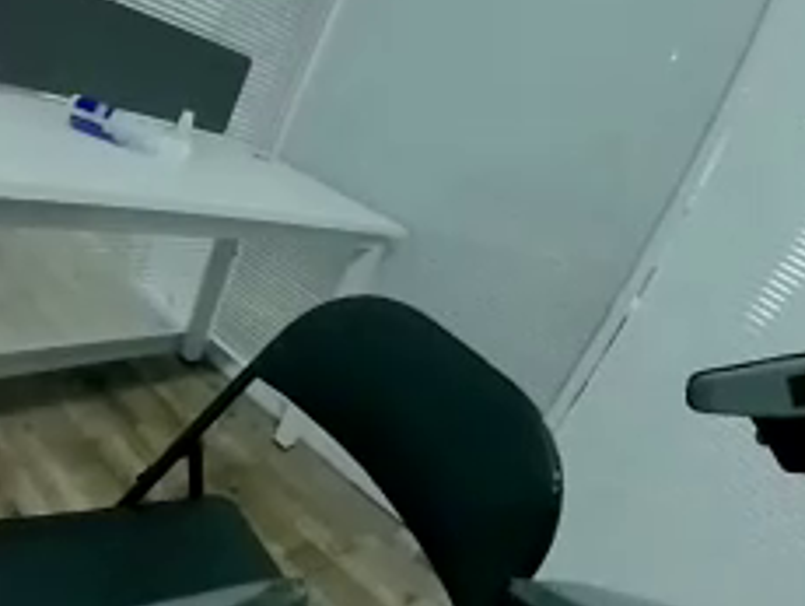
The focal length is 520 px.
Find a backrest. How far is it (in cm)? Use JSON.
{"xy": [453, 443], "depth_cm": 54.1}
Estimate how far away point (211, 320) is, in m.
1.807
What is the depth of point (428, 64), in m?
1.344
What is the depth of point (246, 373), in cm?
68.7
